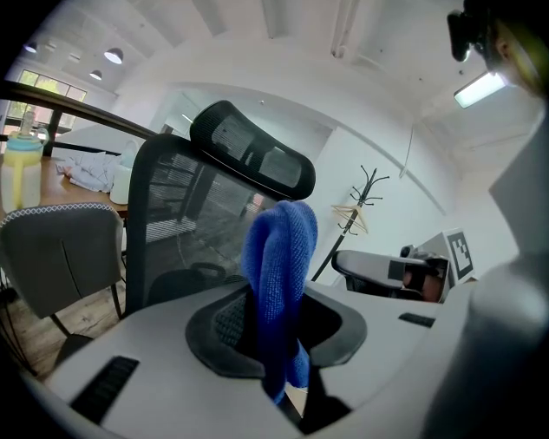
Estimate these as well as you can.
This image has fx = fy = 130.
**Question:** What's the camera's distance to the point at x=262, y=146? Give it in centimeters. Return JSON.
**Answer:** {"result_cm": 33.6}

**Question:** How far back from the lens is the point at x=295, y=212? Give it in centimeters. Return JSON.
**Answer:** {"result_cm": 8.2}

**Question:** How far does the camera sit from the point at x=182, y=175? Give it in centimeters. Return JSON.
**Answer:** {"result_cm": 24.6}

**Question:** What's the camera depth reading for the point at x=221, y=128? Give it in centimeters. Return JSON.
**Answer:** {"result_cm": 25.0}

